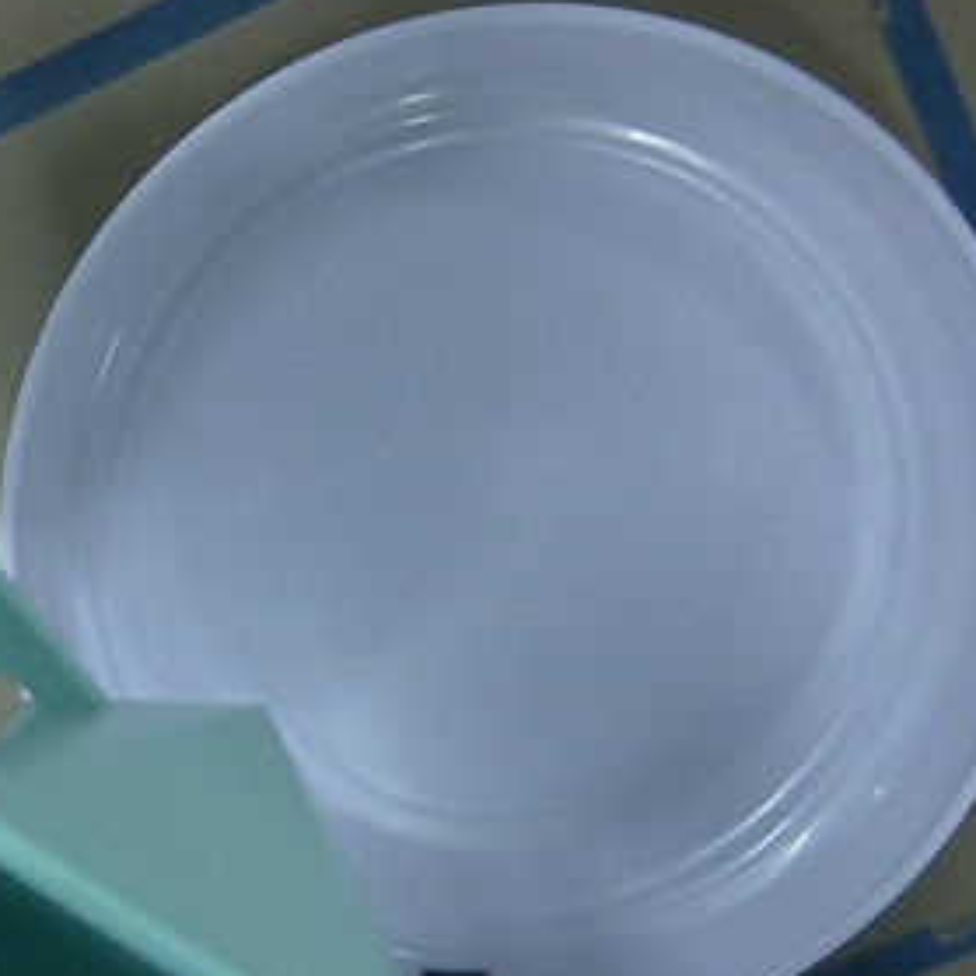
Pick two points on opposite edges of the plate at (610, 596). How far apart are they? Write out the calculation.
True span ~ 19.7 cm
Edges: (192, 133), (957, 826)
Apparent span = sqrt((957 - 192)**2 + (826 - 133)**2) = 1032 px
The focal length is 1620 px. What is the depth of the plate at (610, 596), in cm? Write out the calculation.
Depth = focal length * true span / apparent span = 1620 * 19.7 / 1032 = 30.9 cm
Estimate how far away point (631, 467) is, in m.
0.328
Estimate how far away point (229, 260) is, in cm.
31.8
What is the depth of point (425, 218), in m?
0.321
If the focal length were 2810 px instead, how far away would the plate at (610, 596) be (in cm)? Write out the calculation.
Depth = focal length * true span / apparent span = 2810 * 19.7 / 1032 = 53.6 cm
